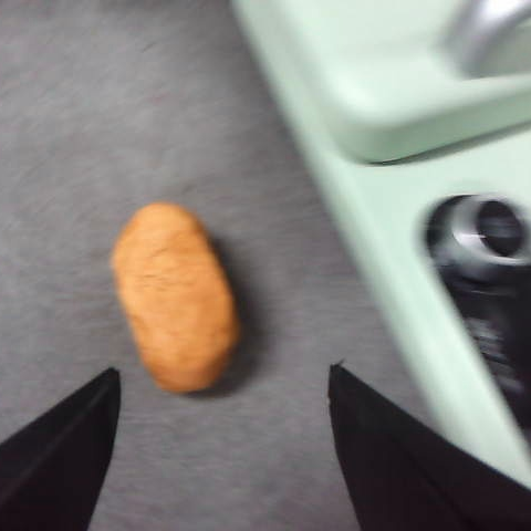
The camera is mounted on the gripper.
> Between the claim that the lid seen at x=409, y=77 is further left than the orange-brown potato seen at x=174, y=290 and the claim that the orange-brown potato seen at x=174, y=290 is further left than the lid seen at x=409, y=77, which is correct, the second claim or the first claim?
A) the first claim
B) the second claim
B) the second claim
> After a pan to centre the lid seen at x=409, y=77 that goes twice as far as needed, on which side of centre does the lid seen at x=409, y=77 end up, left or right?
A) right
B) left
B) left
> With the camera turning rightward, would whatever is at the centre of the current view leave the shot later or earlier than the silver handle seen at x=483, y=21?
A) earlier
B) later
A) earlier
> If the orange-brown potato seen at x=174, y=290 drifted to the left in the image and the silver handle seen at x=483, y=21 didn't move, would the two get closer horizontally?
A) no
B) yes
A) no
